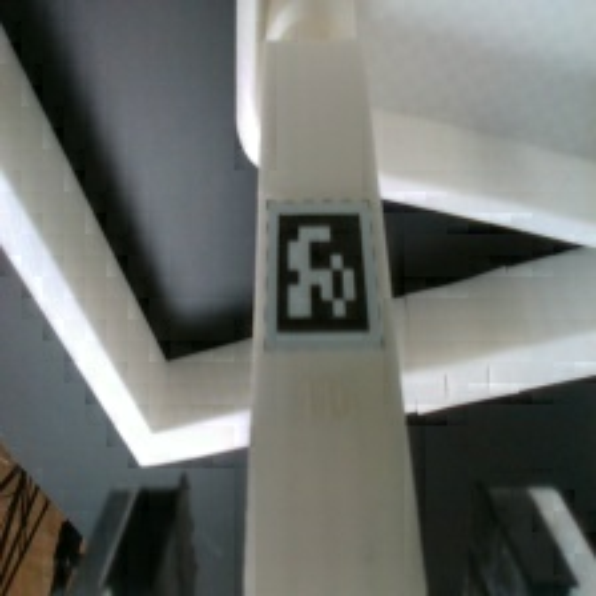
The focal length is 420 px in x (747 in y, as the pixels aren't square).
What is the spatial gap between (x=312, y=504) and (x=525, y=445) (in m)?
0.27

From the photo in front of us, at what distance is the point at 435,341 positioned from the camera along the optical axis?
216mm

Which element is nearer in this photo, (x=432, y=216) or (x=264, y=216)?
(x=264, y=216)

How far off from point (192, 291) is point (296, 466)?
0.18m

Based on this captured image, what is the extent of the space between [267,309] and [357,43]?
6.4 cm

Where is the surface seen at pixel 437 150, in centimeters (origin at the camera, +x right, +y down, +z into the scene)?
(5.6, -3.3, 17.4)

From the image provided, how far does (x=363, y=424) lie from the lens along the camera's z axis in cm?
8.4

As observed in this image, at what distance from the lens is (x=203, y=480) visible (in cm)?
33.7

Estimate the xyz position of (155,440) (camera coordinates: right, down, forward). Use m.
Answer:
(-0.089, 0.050, 0.255)

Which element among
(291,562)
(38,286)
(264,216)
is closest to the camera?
(291,562)

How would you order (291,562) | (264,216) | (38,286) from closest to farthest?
(291,562)
(264,216)
(38,286)

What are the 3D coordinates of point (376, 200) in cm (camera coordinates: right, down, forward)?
(1.9, -1.3, 10.7)

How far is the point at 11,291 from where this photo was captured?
253mm

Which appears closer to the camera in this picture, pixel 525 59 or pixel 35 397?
pixel 525 59

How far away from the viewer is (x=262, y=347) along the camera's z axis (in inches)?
3.59

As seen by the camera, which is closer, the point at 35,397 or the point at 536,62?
the point at 536,62

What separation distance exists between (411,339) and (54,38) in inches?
7.25

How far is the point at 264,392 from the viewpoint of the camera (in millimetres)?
87

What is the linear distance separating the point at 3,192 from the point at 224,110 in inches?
3.75

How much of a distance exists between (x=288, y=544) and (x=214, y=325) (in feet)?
0.65

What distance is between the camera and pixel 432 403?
0.22 metres

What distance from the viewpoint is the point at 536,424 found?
27.9 cm

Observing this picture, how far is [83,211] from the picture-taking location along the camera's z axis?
217mm
